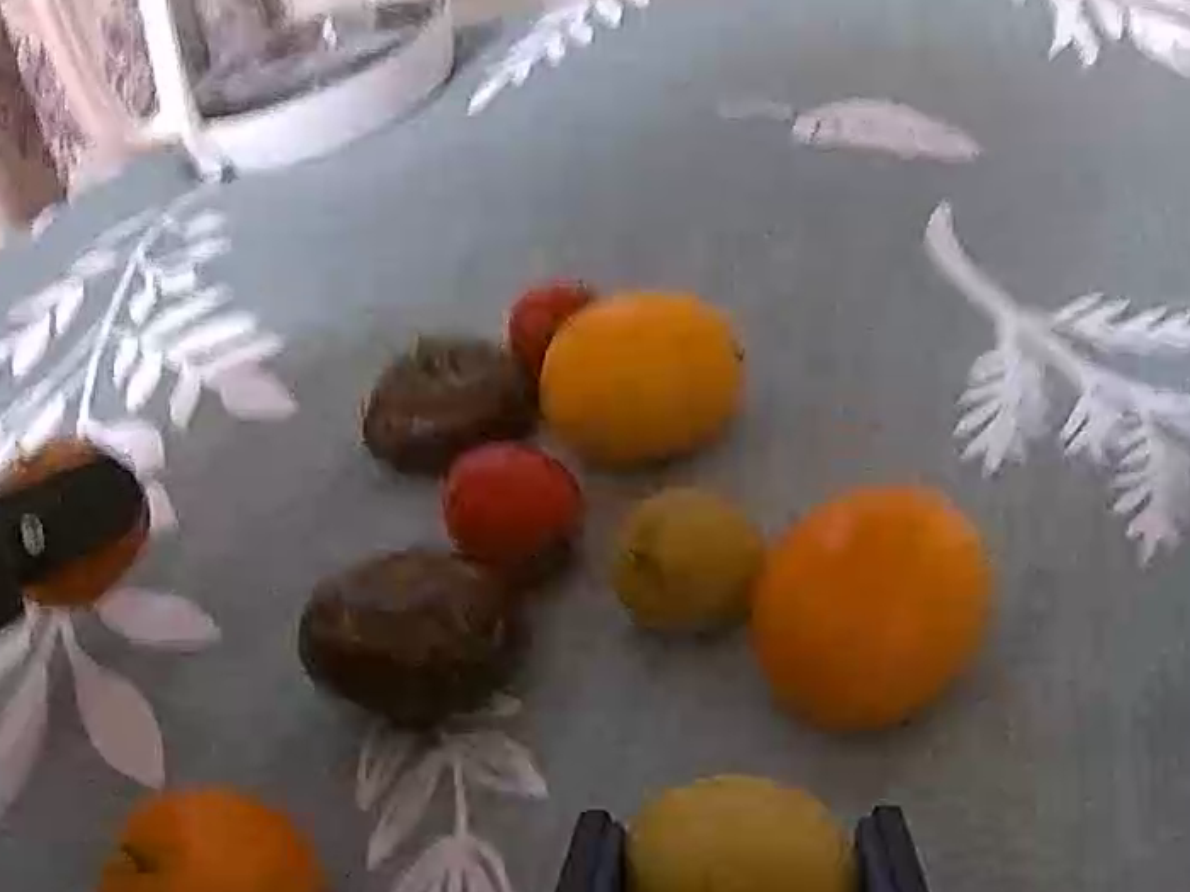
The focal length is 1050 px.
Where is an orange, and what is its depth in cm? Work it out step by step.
Pixel: (867, 614)
Edges: (871, 488), (871, 729)
Apparent span = 729 − 488 = 241 px
Actual span ≈ 4.0 cm
Distance = focal length × actual span / apparent span = 1050 × 4.0 / 241 = 17.4 cm
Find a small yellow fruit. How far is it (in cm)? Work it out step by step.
Pixel: (641, 376)
Edges: (541, 381), (742, 381)
Apparent span = 742 − 541 = 201 px
Actual span ≈ 4.4 cm
Distance = focal length × actual span / apparent span = 1050 × 4.4 / 201 = 23.0 cm
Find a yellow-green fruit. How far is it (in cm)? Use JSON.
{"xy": [735, 867], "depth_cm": 10.8}
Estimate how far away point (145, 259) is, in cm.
38.0
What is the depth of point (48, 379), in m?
0.32
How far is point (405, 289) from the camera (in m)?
0.31
